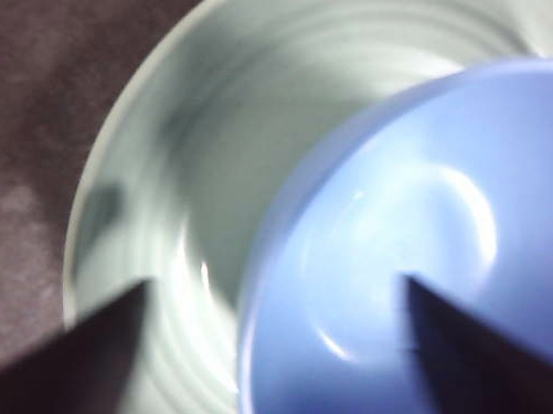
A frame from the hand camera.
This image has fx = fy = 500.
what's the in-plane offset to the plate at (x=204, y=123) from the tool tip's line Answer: Left: 2.3 cm, then up: 3.1 cm
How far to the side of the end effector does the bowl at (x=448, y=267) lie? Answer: Right: 6.1 cm
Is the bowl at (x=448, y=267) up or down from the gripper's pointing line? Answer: Down
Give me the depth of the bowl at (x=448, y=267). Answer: Approximately 18.2 cm
